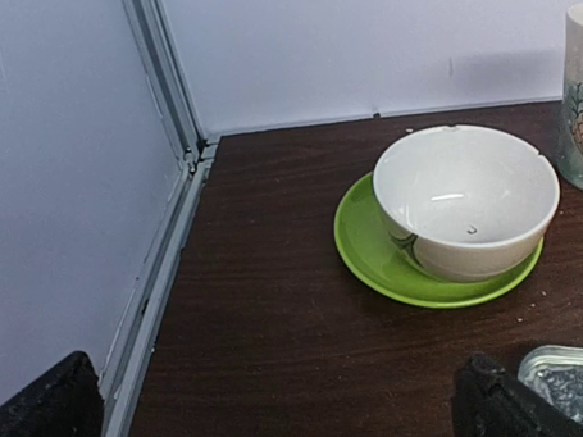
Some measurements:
(1) To place the green saucer @ column 368, row 250 at the bowl @ column 468, row 195, which direction across the image would it travel, left or right?
Solution: right
(2) Would a 300 mm advance along the gripper axis leave the fingertips short of the level of the green saucer @ column 368, row 250?
Solution: nope
